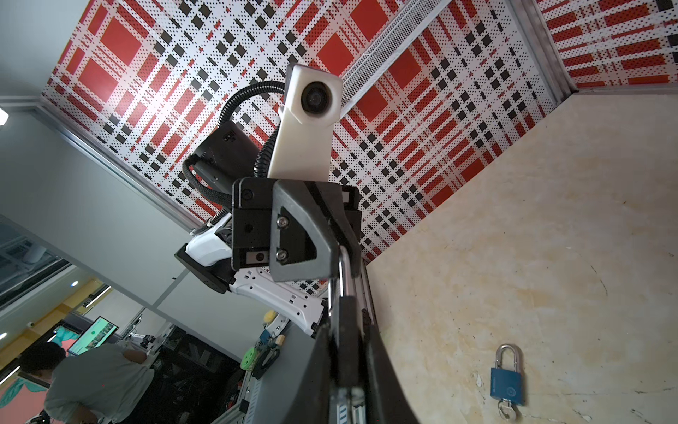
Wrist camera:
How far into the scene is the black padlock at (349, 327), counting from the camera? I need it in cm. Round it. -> About 8 centimetres.
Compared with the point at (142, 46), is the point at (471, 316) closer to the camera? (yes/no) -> Yes.
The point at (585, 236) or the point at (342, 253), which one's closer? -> The point at (342, 253).
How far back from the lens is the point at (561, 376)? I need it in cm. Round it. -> About 30 centimetres.
